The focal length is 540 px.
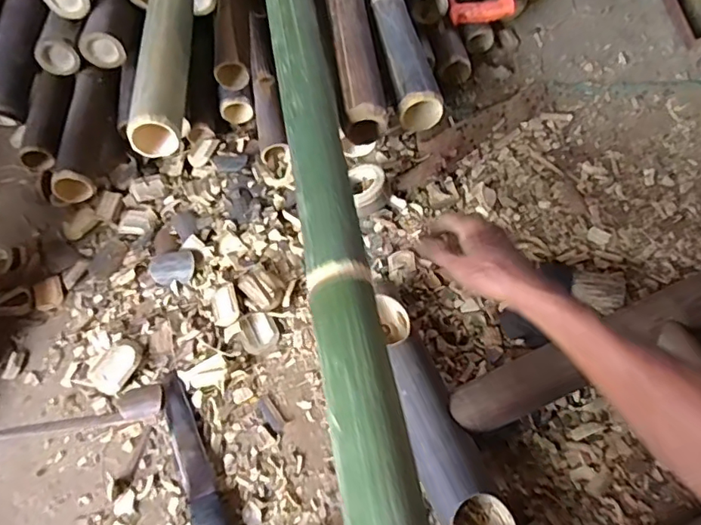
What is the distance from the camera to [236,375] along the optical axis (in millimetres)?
702

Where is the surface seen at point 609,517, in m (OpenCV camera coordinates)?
(0.279, 0.271, 0.608)

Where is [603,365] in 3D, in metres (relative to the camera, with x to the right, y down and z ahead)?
(0.206, 0.082, 0.449)

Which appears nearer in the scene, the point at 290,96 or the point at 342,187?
the point at 342,187

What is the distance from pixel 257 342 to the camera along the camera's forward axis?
722 millimetres

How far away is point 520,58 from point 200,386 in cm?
76.9

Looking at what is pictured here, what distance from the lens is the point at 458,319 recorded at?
0.718 meters

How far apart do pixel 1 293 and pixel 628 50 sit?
1103 mm

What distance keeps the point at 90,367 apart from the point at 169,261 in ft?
0.553

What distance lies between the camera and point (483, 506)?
603 mm

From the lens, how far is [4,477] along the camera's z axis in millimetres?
662

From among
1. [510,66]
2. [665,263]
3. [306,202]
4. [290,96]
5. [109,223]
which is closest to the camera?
[306,202]

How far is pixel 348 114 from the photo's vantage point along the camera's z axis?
67.1 cm

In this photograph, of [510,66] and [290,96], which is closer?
[290,96]

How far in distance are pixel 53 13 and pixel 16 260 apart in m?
0.436

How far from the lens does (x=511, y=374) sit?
61.7 cm

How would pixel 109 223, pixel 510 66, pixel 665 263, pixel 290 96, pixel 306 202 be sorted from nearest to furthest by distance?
pixel 306 202
pixel 290 96
pixel 665 263
pixel 109 223
pixel 510 66

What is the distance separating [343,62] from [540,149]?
1.147 feet

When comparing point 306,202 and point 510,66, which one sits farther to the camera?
point 510,66

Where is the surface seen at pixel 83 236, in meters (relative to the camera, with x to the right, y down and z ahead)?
(-0.407, -0.041, 0.814)

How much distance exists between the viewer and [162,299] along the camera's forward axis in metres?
0.764

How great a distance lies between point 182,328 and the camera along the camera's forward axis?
2.404 ft

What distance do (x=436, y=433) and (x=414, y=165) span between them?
408 mm
